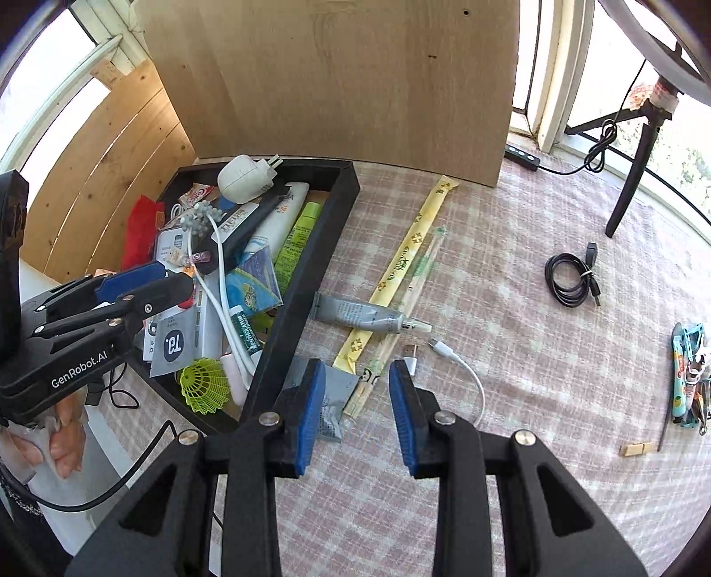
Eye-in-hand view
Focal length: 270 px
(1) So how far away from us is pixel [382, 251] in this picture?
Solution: 28.7 cm.
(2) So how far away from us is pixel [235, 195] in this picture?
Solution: 29.0 cm.
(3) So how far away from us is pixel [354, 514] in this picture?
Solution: 20.2 cm.
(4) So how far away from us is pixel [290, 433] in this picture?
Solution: 7.3 cm.
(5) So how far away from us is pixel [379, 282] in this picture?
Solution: 27.6 cm.
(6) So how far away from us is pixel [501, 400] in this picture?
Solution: 21.2 cm.
